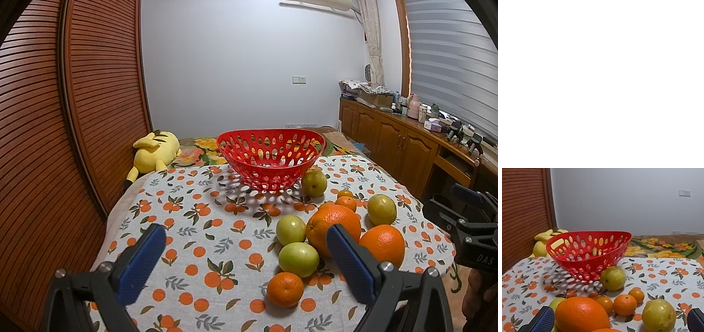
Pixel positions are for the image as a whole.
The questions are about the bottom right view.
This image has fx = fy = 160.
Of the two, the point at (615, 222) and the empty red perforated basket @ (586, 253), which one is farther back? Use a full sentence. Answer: Between the point at (615, 222) and the empty red perforated basket @ (586, 253), the greater distance from the camera belongs to the point at (615, 222).
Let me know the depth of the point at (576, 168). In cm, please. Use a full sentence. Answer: In this image, the depth of the point at (576, 168) is roughly 212.5 cm.
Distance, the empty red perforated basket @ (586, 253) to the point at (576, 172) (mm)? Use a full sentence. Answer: The Euclidean distance from the empty red perforated basket @ (586, 253) to the point at (576, 172) measures 2005 mm.
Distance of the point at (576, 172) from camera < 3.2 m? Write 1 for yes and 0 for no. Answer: 1
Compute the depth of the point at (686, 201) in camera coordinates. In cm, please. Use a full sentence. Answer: From the viewpoint of this photo, the point at (686, 201) is 194.5 cm away.
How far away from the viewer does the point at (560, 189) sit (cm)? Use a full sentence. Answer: The point at (560, 189) has a depth from the camera of 231.1 cm.
